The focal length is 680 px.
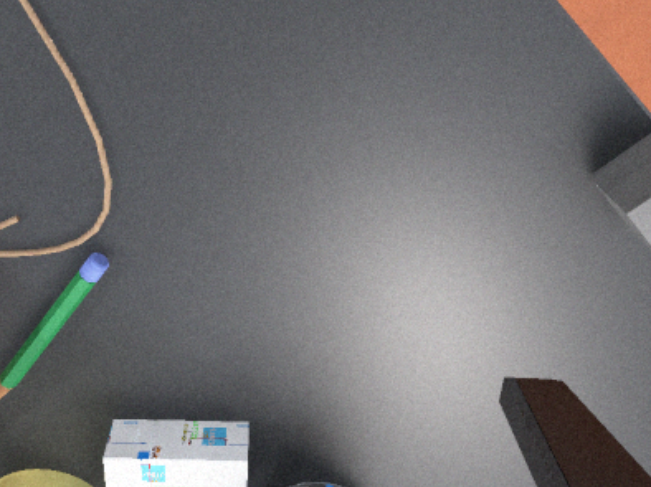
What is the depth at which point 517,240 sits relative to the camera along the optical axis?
347 mm

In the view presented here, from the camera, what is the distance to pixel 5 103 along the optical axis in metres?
0.290

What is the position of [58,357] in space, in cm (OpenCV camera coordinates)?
(-14.4, 6.1, 36.4)

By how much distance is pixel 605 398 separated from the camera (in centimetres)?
40.4

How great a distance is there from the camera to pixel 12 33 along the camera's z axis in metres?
0.275

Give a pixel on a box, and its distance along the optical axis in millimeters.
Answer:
(177, 476), 372 millimeters

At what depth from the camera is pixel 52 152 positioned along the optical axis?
0.304 metres

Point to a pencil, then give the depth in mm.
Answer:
(52, 322), 340 mm

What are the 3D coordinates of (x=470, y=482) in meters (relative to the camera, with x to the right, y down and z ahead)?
(0.085, 0.142, 0.432)

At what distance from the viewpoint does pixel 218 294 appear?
1.150 ft

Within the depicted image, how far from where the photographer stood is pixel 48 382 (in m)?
0.372

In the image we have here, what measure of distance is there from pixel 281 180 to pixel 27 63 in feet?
0.410

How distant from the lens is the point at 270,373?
1.244ft
